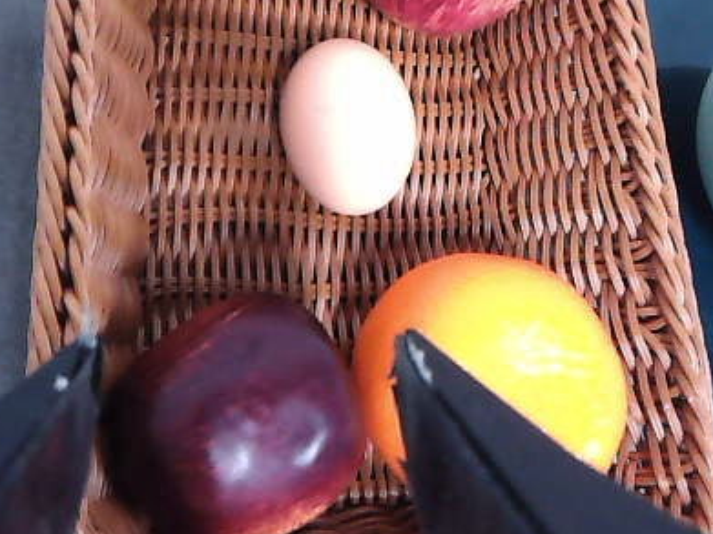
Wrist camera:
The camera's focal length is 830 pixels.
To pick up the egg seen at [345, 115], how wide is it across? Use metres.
0.044 m
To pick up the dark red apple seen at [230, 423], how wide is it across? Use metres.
0.065 m
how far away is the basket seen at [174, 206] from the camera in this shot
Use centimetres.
27.5 cm
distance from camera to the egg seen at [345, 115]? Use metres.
0.259 m
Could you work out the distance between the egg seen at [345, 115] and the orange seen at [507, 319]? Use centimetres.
7.7 cm
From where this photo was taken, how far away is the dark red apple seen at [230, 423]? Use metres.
0.201 m
